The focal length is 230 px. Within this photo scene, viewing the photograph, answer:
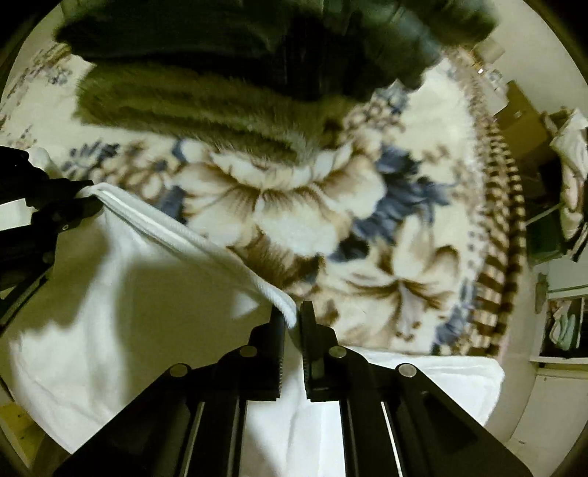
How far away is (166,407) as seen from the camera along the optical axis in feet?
0.154

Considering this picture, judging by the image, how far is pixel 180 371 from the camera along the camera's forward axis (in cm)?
6.2

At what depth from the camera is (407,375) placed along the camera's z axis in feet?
0.201

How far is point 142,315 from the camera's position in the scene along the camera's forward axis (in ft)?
0.365

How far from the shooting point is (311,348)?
0.083 metres

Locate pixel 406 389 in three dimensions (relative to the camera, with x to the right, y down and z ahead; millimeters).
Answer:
(36, 45, 55)

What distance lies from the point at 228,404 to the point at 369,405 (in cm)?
4.0

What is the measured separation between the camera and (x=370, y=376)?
2.48 inches

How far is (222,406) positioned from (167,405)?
18 millimetres

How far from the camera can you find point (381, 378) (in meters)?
0.066

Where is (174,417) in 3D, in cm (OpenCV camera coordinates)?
(-3.4, 4.9, 4.4)

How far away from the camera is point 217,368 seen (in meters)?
0.066

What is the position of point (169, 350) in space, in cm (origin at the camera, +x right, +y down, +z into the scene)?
(-7.3, 6.1, 10.9)

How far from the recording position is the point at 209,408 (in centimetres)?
4.9
